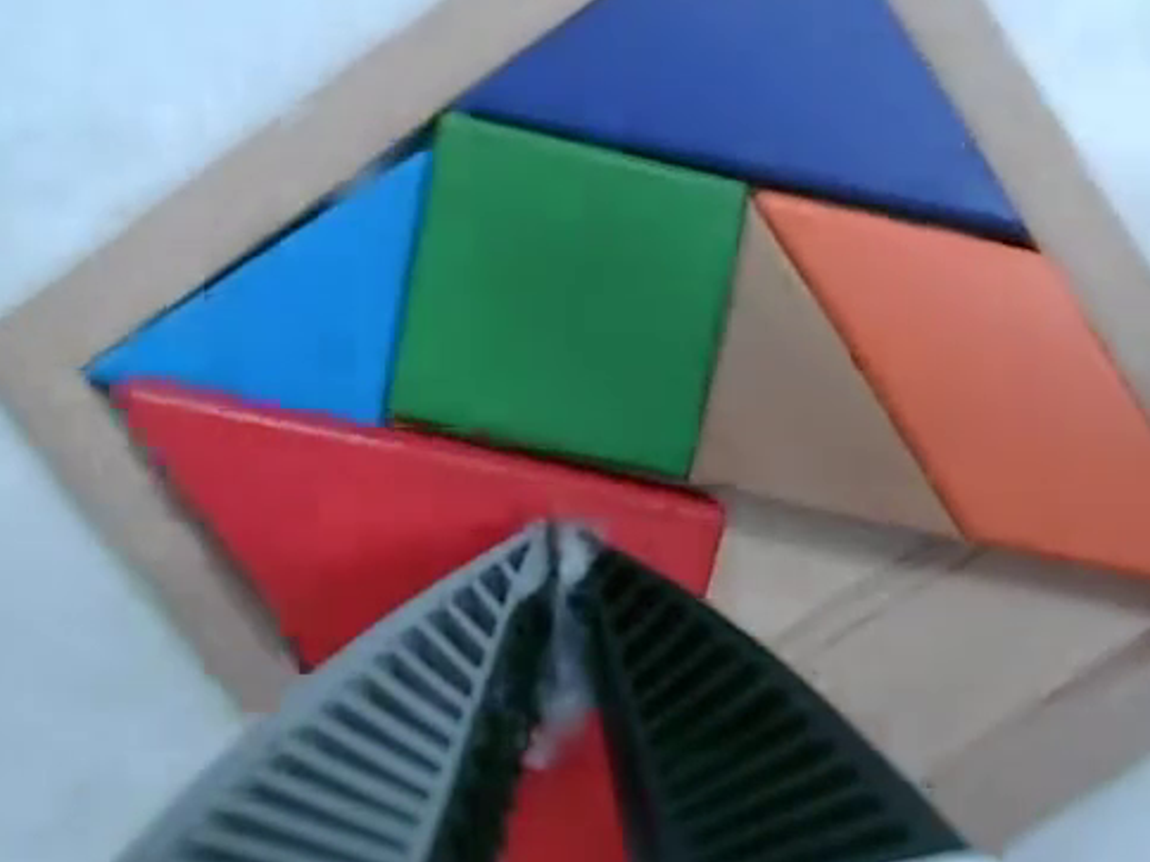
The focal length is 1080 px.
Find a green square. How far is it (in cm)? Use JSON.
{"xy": [569, 300], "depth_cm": 11.5}
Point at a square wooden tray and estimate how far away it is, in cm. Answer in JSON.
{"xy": [1044, 217], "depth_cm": 11.5}
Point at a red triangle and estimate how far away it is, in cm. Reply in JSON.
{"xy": [374, 516], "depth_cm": 12.1}
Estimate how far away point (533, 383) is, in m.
0.117
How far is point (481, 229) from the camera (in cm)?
11.3
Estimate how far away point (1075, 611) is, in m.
0.125
